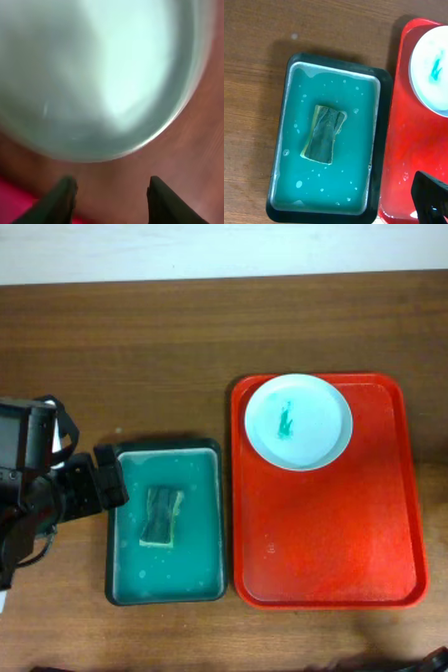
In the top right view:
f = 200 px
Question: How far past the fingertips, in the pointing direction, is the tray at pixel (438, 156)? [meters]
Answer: 0.258m

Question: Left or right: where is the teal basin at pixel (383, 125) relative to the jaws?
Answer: right

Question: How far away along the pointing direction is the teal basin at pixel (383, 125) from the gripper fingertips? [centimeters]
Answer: 25.1cm

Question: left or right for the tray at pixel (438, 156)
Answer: right

